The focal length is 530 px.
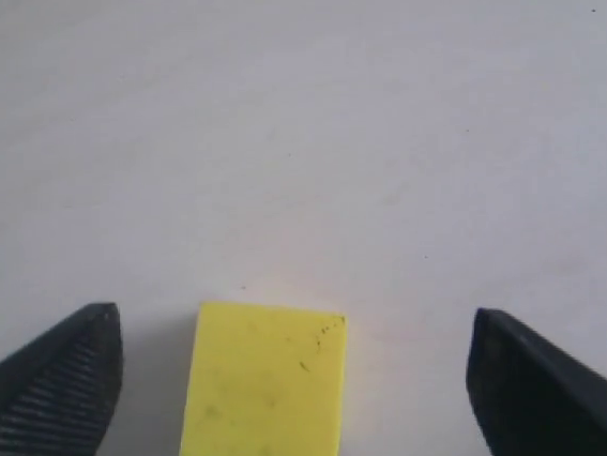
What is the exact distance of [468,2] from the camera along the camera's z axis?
28.0 centimetres

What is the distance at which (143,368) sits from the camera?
0.265m

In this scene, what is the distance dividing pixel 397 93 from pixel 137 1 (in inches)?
6.19

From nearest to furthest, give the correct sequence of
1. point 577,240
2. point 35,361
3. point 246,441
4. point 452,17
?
point 35,361 < point 246,441 < point 577,240 < point 452,17

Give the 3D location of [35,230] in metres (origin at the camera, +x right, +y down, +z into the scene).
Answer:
(-0.142, 0.001, 0.280)

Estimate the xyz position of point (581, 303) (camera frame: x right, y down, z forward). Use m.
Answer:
(0.130, 0.035, 0.253)

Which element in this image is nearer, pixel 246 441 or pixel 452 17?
pixel 246 441

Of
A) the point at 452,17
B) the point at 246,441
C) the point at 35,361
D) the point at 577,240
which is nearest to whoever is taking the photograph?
the point at 35,361

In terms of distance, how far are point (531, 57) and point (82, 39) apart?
0.803 ft

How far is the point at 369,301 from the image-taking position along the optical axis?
0.261 metres

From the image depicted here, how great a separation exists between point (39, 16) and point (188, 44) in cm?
9.2

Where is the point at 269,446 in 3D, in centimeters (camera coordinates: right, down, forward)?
(-1.3, 8.0, 19.8)

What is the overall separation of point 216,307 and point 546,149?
0.590 ft

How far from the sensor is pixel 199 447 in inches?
7.87

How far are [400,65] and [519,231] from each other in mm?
104

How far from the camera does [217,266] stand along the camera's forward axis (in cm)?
27.0

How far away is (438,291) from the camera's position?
0.850ft

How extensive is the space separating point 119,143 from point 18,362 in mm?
214

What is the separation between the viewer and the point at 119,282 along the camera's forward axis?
0.273 meters

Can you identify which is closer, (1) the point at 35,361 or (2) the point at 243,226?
(1) the point at 35,361

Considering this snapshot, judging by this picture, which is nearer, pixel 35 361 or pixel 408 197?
pixel 35 361

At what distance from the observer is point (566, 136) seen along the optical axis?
0.871 feet

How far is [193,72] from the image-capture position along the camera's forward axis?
0.942ft
